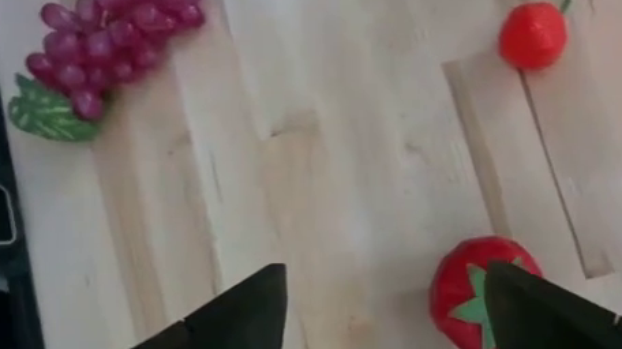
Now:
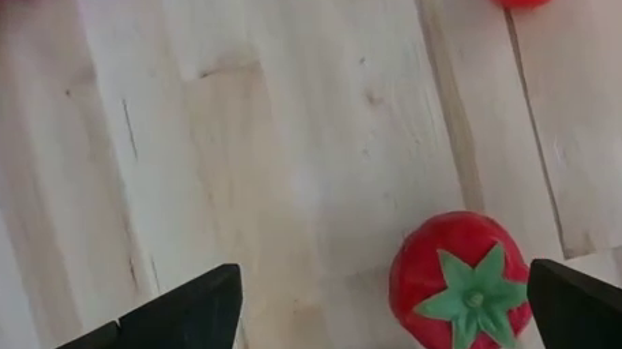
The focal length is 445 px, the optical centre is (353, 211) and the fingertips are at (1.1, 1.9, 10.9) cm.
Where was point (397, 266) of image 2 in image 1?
[435, 283]
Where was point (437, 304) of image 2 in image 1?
[468, 310]
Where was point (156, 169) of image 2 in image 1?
[236, 211]
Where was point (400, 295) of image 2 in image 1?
[437, 305]
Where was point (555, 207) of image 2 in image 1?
[574, 232]
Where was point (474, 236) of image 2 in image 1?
[497, 253]
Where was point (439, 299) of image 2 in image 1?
[470, 305]
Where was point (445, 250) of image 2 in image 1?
[473, 264]
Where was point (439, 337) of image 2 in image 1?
[471, 338]
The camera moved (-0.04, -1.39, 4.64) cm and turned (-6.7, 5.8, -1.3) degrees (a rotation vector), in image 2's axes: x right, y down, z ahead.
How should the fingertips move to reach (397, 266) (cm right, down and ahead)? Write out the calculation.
Same point in image 1: (435, 283)
Lens distortion: small
Without the rotation = (435, 283) rotated by (6.7, -5.8, 1.3) degrees = (387, 231)
Shift in y = 231 - 266 = -35 px
Pixels from centre = 231 - 211 = 20 px
Depth = (focal length · move down - pixels from centre · move ahead) / shift = (445 · (-1.39) - 20 · 4.64) / (-35) = (-618.55 - 92.8) / (-35) = -711.35 / (-35) = 20.3 cm
Right of the camera = (x - centre x) · depth / focal length = (397 - 353) · 20.3 / 445 = 2.0 cm
Down from the camera = (y - centre y) · depth / focal length = (266 - 211) · 20.3 / 445 = 2.5 cm
Offset = (right, down, depth) - fingertips = (2.0, 2.5, 20.3) - (1.1, 1.9, 10.9) = (0.9, 0.6, 9.4) cm
Between the fingers? no
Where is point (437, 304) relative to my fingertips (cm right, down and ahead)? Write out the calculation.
Same point in image 1: (468, 310)
Lens distortion: small
Without the rotation = (468, 310) rotated by (6.7, -5.8, 1.3) degrees = (418, 257)
Shift in y = 257 - 304 = -47 px
Pixels from centre = 257 - 211 = 46 px
Depth = (focal length · move down - pixels from centre · move ahead) / shift = (445 · (-1.39) - 46 · 4.64) / (-47) = (-618.55 - 213.44) / (-47) = -831.99 / (-47) = 17.7 cm
Right of the camera = (x - centre x) · depth / focal length = (437 - 353) · 17.7 / 445 = 3.3 cm
Down from the camera = (y - centre y) · depth / focal length = (304 - 211) · 17.7 / 445 = 3.7 cm
Offset = (right, down, depth) - fingertips = (3.3, 3.7, 17.7) - (1.1, 1.9, 10.9) = (2.2, 1.8, 6.8) cm
Between the fingers? no
